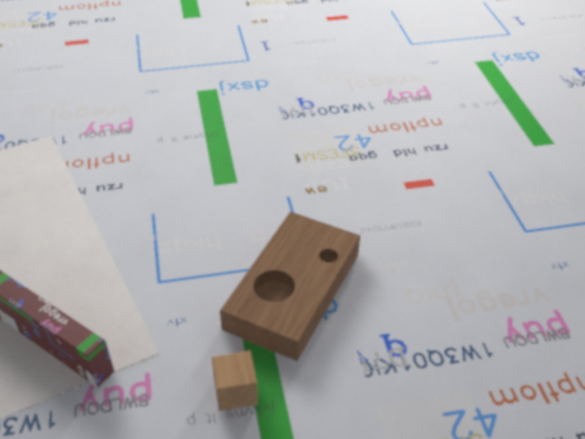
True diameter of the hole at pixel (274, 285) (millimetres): 32
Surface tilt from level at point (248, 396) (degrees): 90
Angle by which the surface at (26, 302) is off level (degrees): 1
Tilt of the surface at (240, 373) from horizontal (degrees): 0
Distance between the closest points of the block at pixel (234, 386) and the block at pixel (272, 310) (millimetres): 23
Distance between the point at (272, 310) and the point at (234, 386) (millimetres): 71
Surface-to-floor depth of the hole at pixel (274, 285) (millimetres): 13
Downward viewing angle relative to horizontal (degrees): 44
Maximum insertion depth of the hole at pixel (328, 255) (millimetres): 9
